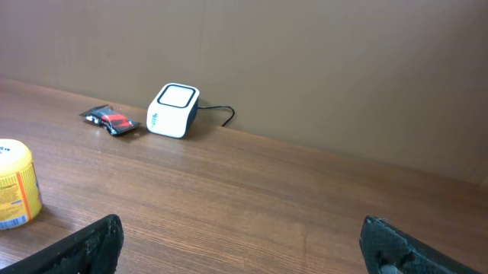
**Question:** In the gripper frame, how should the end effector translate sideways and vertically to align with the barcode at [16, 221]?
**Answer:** left 257 millimetres, down 133 millimetres

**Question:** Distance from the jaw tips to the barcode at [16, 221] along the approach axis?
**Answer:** 139 millimetres

